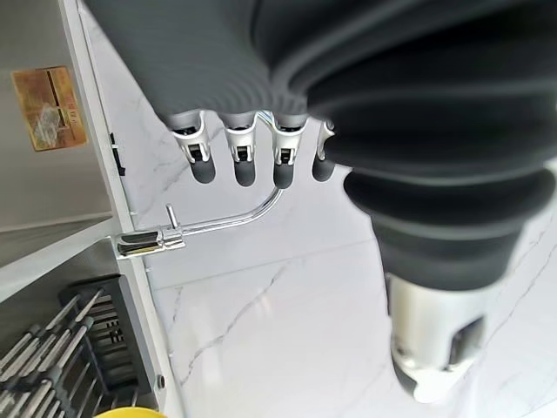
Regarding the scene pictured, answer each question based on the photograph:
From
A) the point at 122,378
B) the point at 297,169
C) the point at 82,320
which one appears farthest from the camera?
the point at 297,169

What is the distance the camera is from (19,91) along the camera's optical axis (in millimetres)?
385

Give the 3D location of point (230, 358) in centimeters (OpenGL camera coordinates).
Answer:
(-13.8, -33.8, -69.3)

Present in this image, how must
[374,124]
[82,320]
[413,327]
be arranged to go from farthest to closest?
[82,320] > [413,327] > [374,124]

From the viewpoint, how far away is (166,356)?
2.086 feet

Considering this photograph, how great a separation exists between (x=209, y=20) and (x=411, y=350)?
0.349 feet

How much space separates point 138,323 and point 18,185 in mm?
273

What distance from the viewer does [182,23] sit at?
64 millimetres

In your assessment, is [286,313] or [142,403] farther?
[286,313]

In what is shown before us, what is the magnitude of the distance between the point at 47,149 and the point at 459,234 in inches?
21.03

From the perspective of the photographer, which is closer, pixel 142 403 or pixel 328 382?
pixel 142 403

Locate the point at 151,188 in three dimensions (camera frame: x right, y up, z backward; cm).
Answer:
(-27.2, 7.5, -56.0)

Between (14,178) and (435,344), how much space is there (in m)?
0.555

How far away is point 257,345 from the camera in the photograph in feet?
2.317

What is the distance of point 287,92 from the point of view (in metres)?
0.080

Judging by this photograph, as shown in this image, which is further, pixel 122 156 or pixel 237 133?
pixel 122 156

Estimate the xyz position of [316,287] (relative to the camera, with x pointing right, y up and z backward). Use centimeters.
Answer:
(8.3, -16.4, -71.4)

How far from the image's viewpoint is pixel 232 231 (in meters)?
0.624

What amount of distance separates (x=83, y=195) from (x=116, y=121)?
176 mm

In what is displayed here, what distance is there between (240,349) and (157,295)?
24.9cm

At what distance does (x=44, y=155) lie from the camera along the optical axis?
0.406 meters

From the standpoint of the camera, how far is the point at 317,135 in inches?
24.62

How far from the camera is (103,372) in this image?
425mm
